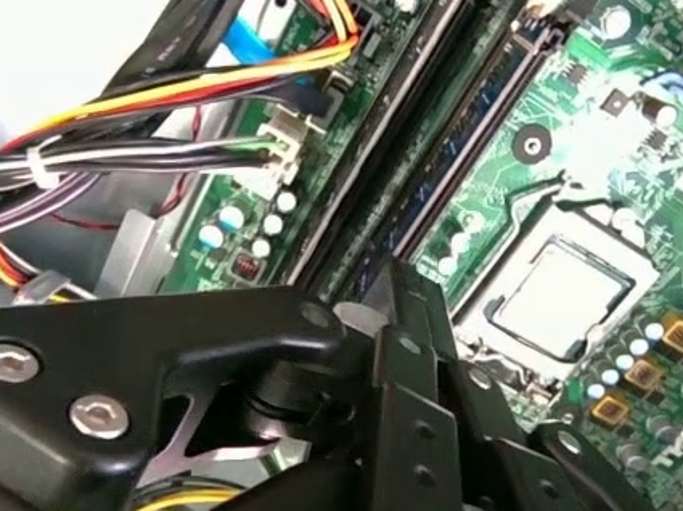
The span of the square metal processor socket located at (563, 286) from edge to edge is 55 millimeters.
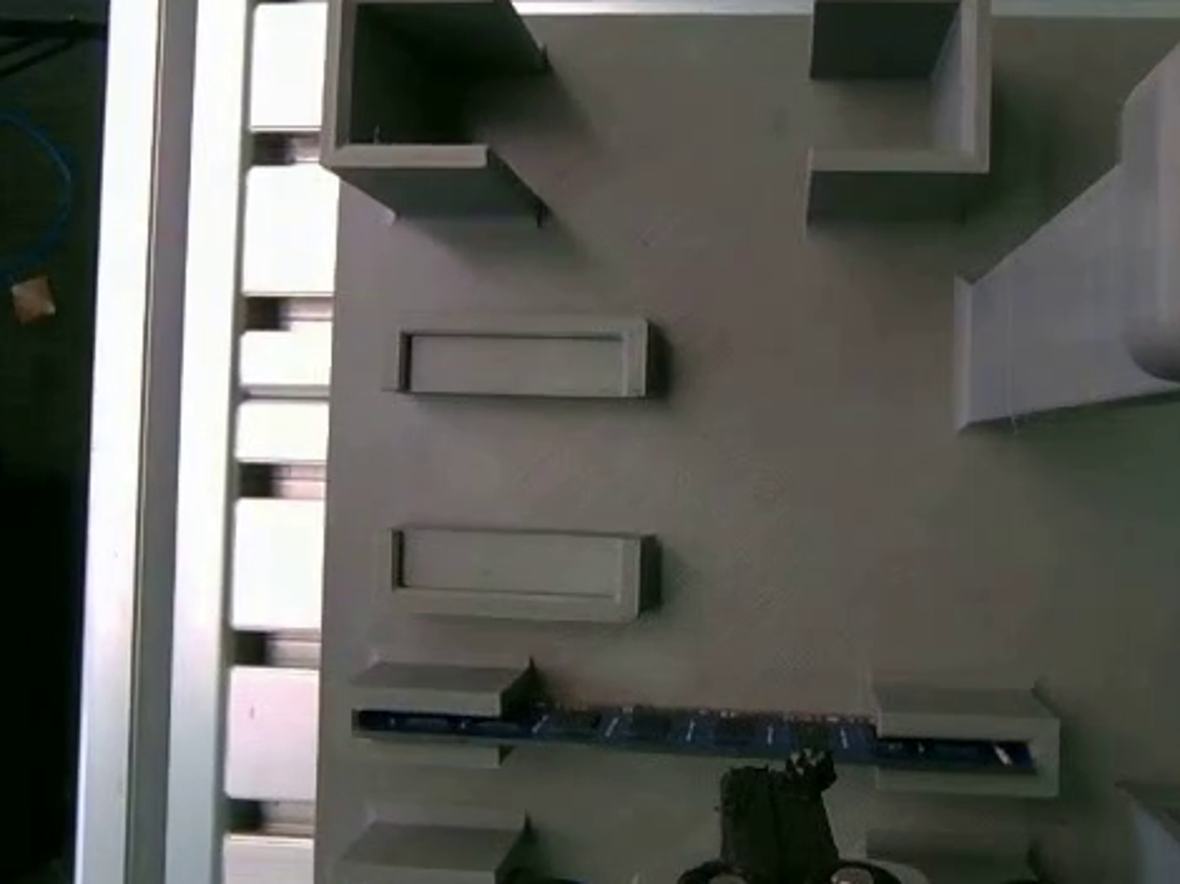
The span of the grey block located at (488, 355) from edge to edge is 17 millimeters.
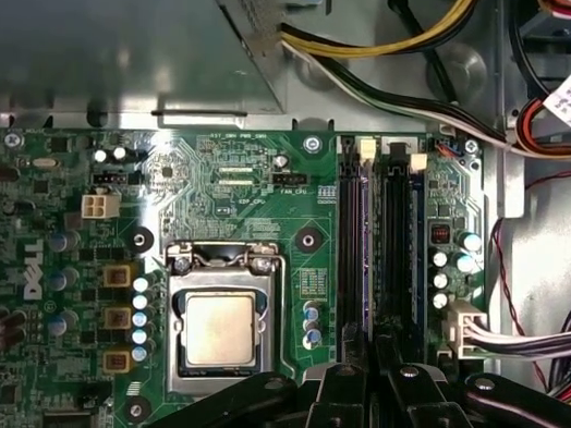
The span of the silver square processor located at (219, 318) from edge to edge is 30 millimeters.
